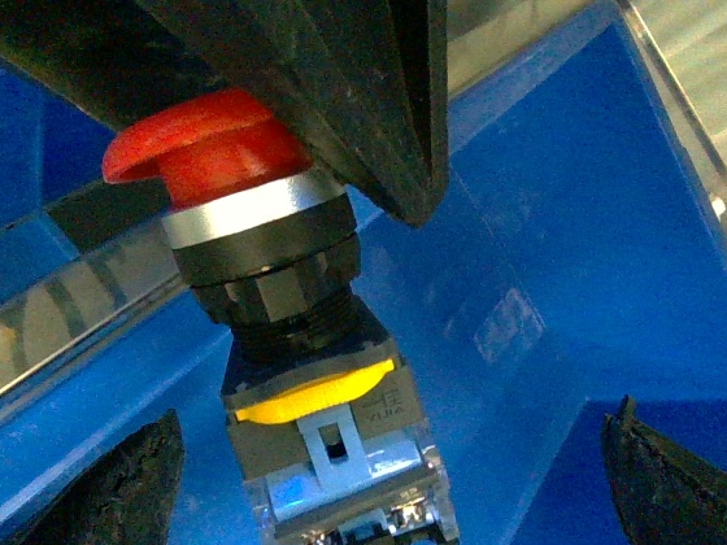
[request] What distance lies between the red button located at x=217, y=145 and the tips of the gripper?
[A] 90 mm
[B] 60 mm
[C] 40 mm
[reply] [B] 60 mm
